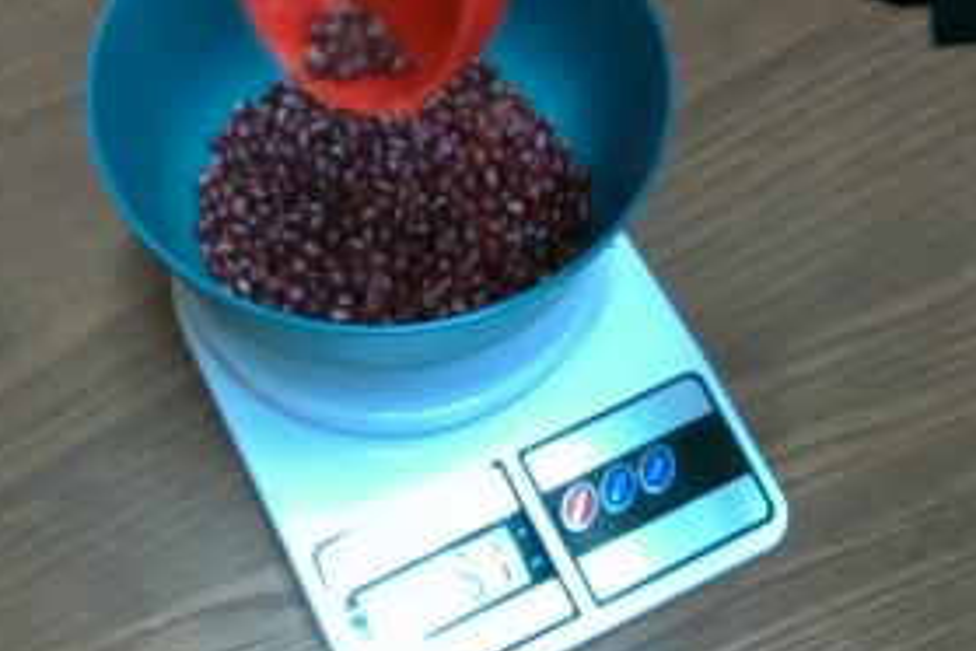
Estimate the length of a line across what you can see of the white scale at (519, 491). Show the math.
Actual size: about 15.2 cm
Edges: (269, 518), (681, 325)
Size in pixels = sqrt((681 - 269)^2 + (518 - 325)^2) = 455 px
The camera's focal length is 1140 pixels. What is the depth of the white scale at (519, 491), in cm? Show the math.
Depth = focal length * actual size / size in pixels = 1140 * 15.2 / 455 = 38.1 cm
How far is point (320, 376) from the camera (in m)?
0.338
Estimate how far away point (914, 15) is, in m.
0.462
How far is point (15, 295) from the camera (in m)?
0.414
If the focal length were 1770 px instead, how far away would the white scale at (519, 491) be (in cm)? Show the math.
Depth = focal length * actual size / size in pixels = 1770 * 15.2 / 455 = 59.1 cm
